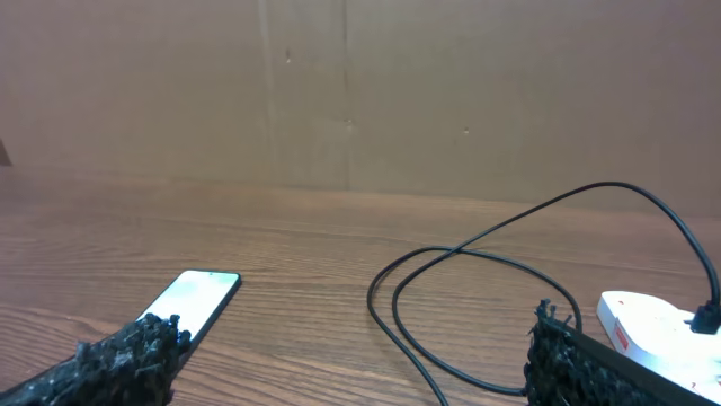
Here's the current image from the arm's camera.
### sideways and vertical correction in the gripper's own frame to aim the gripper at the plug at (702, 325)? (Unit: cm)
24.5 cm right, then 11.7 cm down.

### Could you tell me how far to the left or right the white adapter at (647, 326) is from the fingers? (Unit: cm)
22.0 cm right.

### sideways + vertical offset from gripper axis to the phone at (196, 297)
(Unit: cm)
17.4 cm left, then 18.5 cm down.

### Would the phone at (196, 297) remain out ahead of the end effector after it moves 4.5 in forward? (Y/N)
Y.

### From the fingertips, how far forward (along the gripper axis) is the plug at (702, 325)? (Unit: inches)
~5.1 in.

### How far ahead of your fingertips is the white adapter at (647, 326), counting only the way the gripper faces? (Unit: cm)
~14.1 cm.

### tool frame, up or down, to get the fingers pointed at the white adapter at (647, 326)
Down.

